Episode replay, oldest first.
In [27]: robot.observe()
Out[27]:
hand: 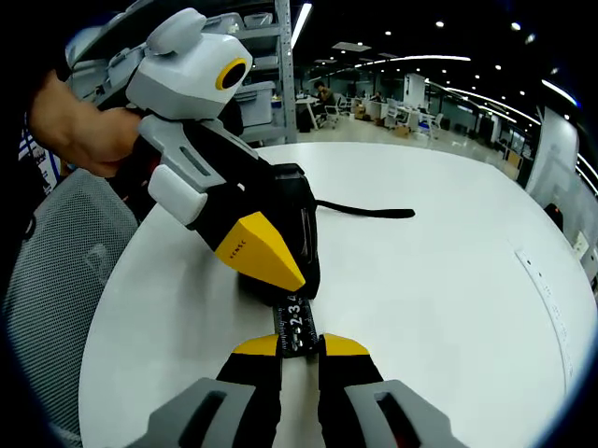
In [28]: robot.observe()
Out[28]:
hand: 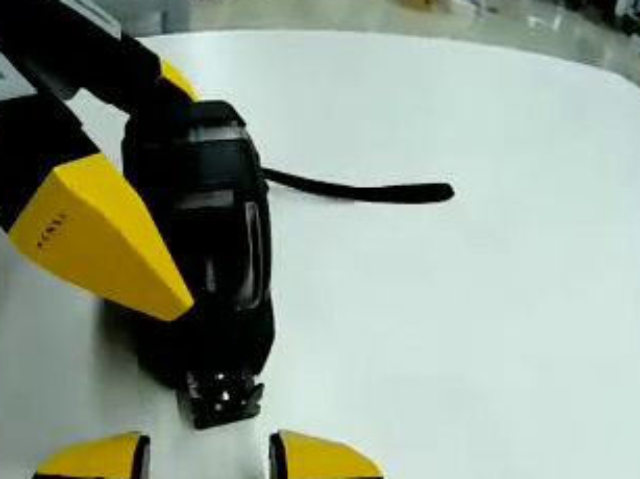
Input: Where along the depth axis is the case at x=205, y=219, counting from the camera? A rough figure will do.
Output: About 122 millimeters
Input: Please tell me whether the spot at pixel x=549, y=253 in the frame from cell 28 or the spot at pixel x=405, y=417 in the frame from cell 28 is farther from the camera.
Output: The spot at pixel x=549, y=253 in the frame from cell 28
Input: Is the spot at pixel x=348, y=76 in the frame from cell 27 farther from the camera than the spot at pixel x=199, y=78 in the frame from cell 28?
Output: Yes
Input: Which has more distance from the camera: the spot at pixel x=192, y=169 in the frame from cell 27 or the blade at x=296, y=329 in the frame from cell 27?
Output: The blade at x=296, y=329 in the frame from cell 27
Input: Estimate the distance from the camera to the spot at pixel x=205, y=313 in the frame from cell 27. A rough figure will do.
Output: About 143 millimeters
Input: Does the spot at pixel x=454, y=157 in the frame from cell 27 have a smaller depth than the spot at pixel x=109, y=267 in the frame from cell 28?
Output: No
